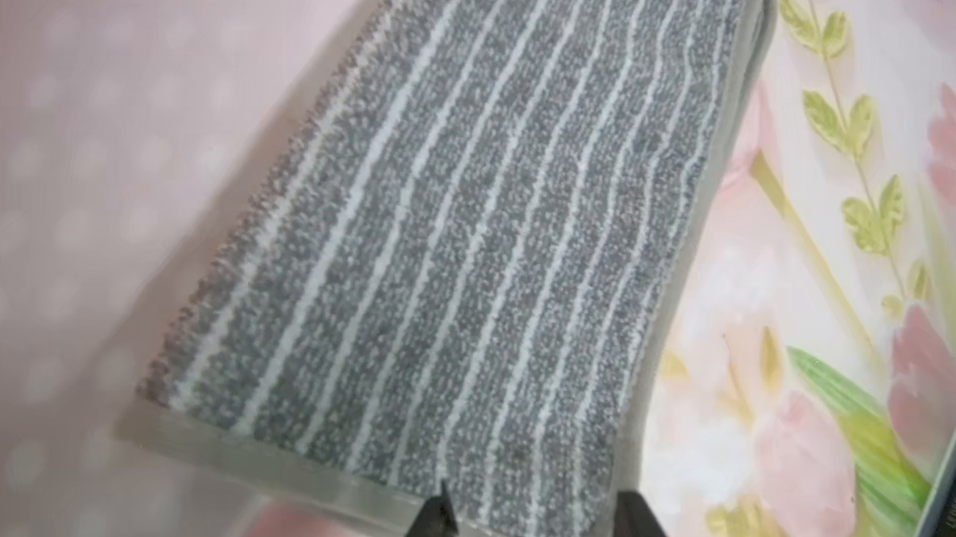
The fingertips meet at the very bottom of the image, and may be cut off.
how far till the fingertips are even with the dishcloth -> 5.1 cm in the pointing direction.
For the next grasp on the dishcloth, shift left or shift right? -> Easy: left.
